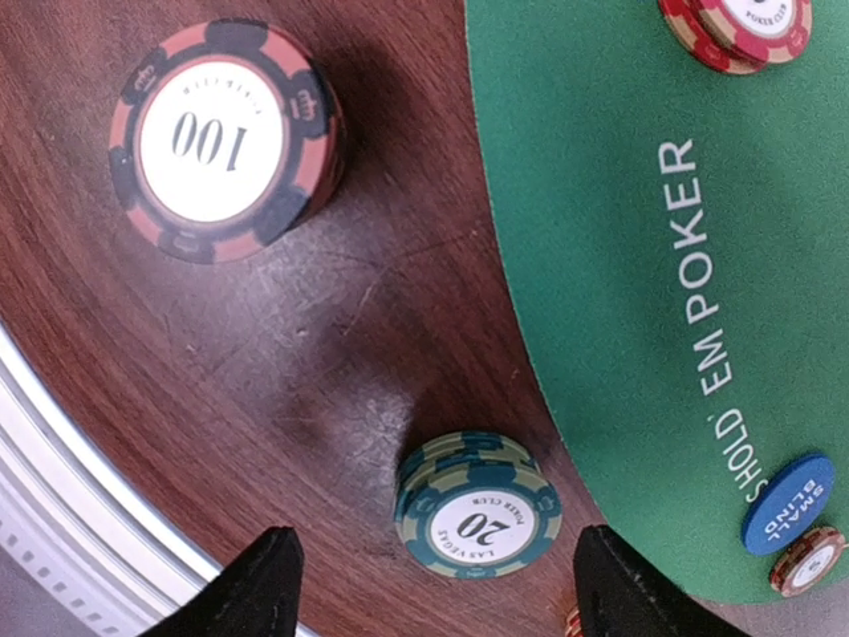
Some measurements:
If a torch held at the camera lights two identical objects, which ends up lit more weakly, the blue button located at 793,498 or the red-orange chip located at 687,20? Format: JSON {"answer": "the blue button"}
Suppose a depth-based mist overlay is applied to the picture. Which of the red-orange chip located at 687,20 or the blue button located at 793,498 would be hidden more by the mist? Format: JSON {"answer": "the blue button"}
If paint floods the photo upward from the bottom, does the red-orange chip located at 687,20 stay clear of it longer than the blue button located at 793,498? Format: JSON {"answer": "yes"}
